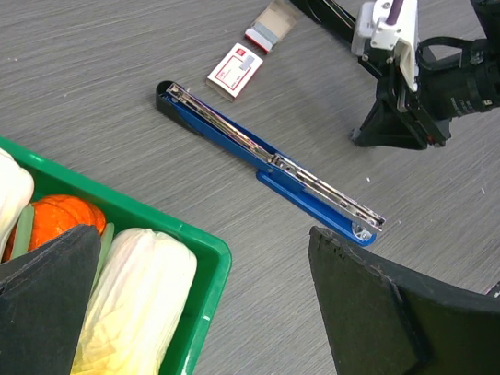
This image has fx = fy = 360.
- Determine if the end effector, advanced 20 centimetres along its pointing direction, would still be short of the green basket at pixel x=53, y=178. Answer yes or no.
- no
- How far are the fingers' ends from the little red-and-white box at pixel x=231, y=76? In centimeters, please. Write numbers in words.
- thirty centimetres
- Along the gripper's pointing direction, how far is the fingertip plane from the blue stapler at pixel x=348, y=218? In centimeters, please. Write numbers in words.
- fourteen centimetres
